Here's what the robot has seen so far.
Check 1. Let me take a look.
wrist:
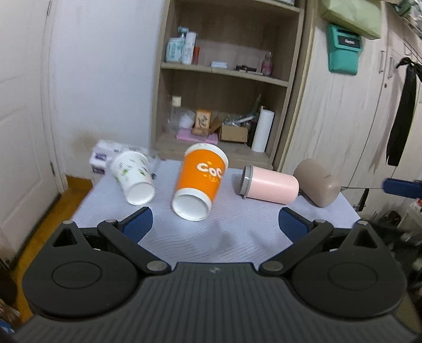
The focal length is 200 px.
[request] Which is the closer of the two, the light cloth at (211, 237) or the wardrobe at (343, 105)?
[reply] The light cloth is the nearer one.
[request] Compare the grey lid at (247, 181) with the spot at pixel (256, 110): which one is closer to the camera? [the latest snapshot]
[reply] the grey lid at (247, 181)
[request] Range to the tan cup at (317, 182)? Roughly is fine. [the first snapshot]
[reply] Roughly 380mm.
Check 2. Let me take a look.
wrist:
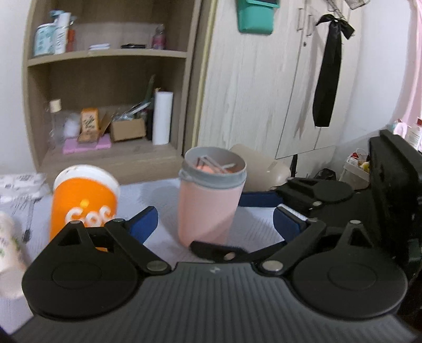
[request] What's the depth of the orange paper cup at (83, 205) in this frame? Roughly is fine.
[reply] I'd say 153mm.
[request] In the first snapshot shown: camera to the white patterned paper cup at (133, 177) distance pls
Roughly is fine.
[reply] Close to 300mm.
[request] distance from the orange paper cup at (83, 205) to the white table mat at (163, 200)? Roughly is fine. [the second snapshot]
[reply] Roughly 145mm.
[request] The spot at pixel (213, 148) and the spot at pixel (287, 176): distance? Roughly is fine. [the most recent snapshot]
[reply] About 153mm apart.
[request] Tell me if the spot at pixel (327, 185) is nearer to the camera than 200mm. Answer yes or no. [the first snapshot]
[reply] No
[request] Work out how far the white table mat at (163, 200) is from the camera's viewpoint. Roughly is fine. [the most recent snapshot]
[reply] Maybe 290mm.
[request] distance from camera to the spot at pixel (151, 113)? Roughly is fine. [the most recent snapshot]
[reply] Somewhere near 644mm.
